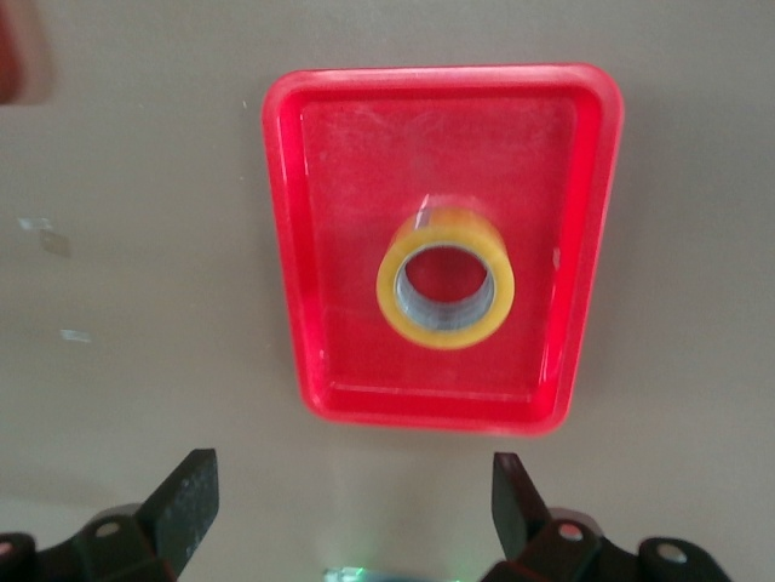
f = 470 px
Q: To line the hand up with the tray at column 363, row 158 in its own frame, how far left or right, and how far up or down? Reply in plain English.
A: The alignment correction needed for the tray at column 363, row 158 in the gripper's frame is 9 millimetres left and 145 millimetres up.
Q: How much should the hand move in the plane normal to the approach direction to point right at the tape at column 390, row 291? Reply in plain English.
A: It's 13 millimetres right and 34 millimetres up in the gripper's frame.
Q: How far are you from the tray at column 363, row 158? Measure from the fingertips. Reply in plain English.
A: My estimate: 288 millimetres.
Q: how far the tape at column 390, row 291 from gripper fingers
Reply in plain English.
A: It's 236 millimetres.
